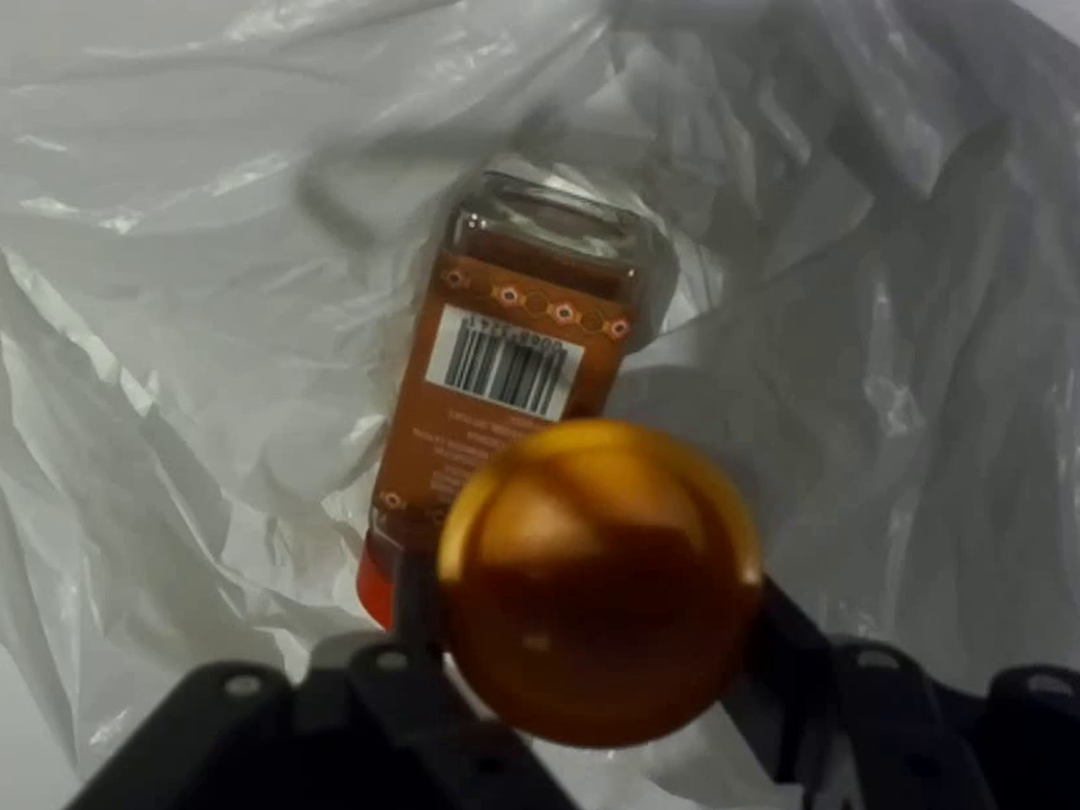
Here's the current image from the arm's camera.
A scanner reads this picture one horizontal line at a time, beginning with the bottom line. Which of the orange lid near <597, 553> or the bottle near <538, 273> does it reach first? the orange lid
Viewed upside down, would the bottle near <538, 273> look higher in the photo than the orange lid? no
